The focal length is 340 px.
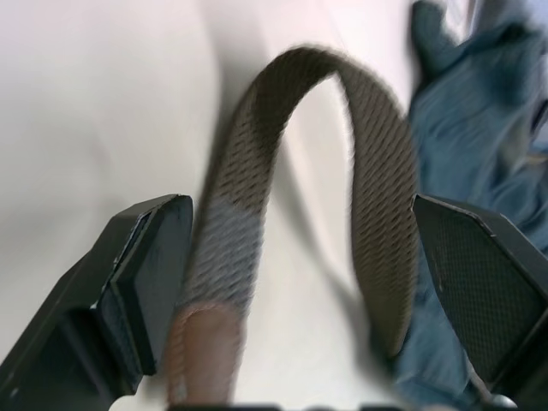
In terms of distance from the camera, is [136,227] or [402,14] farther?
[402,14]

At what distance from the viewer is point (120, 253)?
2.50 inches

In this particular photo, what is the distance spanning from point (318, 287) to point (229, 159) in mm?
87

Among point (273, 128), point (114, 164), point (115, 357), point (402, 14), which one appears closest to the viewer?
point (115, 357)

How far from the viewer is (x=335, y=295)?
192 millimetres

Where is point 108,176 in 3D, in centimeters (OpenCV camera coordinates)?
(-5.4, -0.9, 10.9)

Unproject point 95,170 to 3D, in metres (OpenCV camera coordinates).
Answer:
(-0.057, -0.011, 0.107)

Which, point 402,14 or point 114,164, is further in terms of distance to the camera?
point 402,14

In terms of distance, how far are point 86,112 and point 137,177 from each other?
0.083ft

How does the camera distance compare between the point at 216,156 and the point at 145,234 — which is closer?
the point at 145,234

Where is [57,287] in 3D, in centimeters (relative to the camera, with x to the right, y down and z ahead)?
(-3.8, 1.5, 5.9)

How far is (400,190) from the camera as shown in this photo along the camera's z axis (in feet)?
0.437

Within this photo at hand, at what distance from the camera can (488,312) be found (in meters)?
0.069

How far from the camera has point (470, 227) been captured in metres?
0.073

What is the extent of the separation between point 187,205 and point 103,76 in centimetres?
5.6

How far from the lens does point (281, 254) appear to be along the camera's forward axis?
0.530ft

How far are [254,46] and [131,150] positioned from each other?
7.9cm

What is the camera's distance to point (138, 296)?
0.062 metres

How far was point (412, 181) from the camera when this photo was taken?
131mm

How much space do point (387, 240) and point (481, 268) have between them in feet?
0.258

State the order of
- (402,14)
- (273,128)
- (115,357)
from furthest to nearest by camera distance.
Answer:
(402,14) > (273,128) > (115,357)

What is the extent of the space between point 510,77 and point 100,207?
37.1 cm

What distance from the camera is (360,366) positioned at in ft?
0.661
